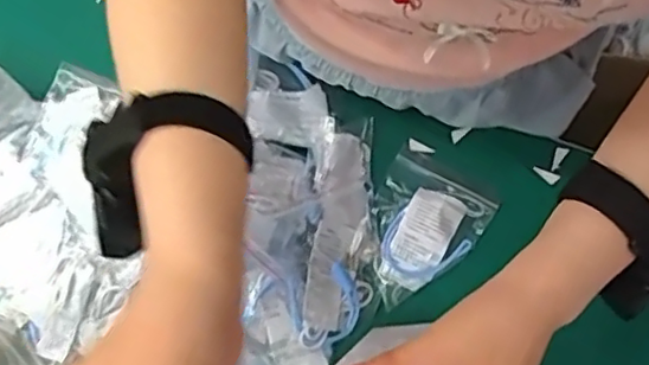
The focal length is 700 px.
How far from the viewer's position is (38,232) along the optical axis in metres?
0.534

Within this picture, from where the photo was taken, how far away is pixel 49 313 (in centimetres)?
52.3

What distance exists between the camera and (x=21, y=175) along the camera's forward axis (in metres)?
0.534

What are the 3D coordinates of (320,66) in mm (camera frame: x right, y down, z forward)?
(-3, -82, 501)

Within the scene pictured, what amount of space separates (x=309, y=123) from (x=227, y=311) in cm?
30.7

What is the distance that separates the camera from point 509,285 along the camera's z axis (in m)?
0.383

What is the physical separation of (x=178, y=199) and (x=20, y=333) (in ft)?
1.040

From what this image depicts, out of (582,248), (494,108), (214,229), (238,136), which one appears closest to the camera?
(214,229)

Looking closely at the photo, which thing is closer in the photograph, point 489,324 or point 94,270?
point 489,324

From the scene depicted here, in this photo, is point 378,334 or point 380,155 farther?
point 380,155

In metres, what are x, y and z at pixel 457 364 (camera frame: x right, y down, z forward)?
(0.067, 0.092, 0.355)

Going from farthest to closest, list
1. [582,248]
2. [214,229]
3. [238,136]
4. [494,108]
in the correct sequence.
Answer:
[494,108]
[582,248]
[238,136]
[214,229]

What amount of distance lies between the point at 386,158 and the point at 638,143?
0.683ft

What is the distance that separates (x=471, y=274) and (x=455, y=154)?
0.321 ft

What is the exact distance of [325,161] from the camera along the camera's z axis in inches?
21.48

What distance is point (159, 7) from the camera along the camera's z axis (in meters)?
0.362

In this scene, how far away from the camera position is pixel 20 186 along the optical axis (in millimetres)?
534

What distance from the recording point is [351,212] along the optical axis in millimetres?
547

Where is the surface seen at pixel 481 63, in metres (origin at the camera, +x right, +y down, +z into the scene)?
(0.087, -0.066, 0.389)

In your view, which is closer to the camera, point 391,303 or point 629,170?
point 629,170

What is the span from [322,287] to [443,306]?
9.4 centimetres

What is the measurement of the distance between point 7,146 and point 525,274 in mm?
393

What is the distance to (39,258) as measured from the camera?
20.83 inches
